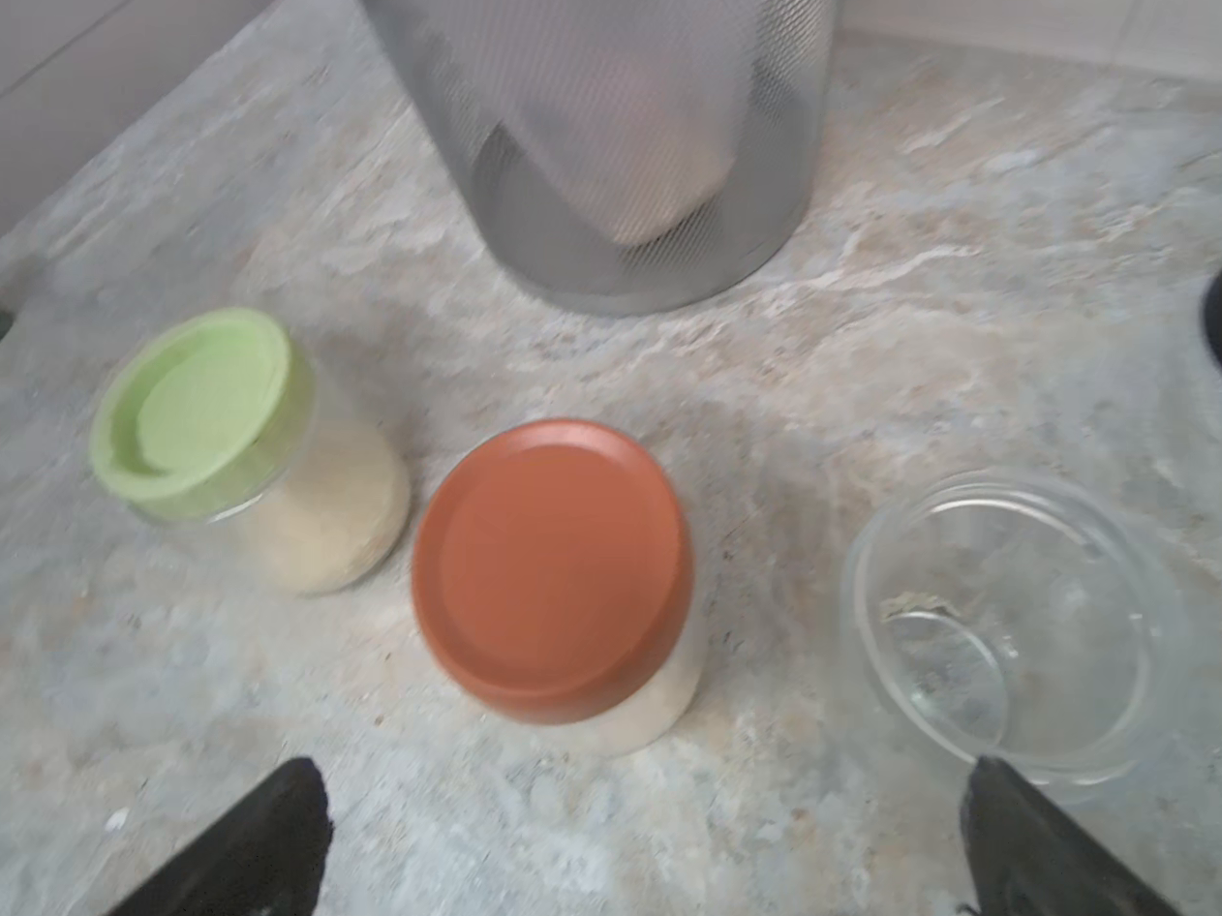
Operator: If the photo is flipped horizontally, on which side of the fitted lid located at column 205, row 407 would the red lid located at column 555, row 552 appear: left or right?
Robot: left
Operator: Looking at this photo's reflection in a mirror, which side of the picture is the fitted lid located at column 205, row 407 on, left or right?
Robot: right
